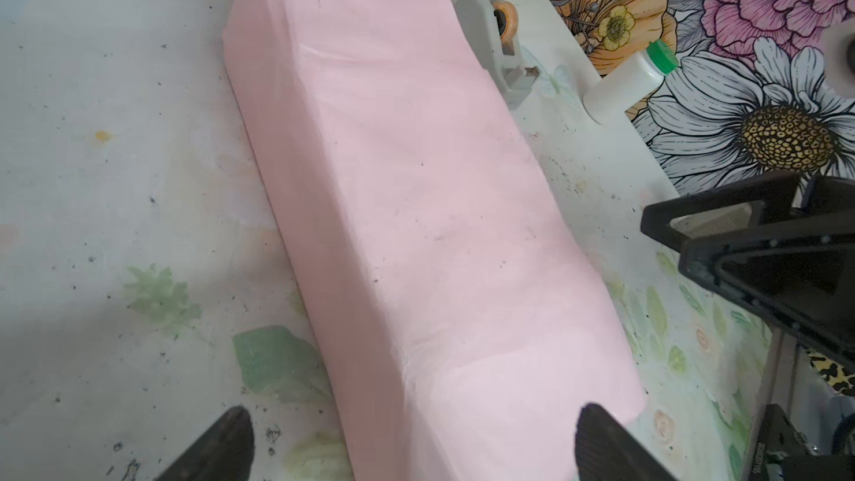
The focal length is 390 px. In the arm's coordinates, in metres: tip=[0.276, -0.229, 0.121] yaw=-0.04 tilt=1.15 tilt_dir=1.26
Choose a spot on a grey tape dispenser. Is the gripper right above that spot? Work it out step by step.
Grey tape dispenser: pixel (495, 37)
Going straight down, the gripper lands at: (285, 465)
Gap right in the picture ≈ 0.133 m
Gap up in the picture ≈ 0.343 m
Picture right, in the arm's axes = (cos(yaw), sin(yaw)) = (cos(-0.04), sin(-0.04)) = (0.999, -0.040)
Picture up, in the arm's axes = (-sin(yaw), cos(yaw)) = (0.040, 0.999)
Move = gap right × picture right + gap up × picture up = 0.133 × (0.999, -0.040) + 0.343 × (0.040, 0.999) = (0.147, 0.337) m
Goal = tip + move = (0.276, -0.229) + (0.147, 0.337) = (0.423, 0.108) m
Length of the move = √(0.147² + 0.337²) = 0.368 m
Lined up (within 0.02 m)? 0.368 ≥ 0.02, so no
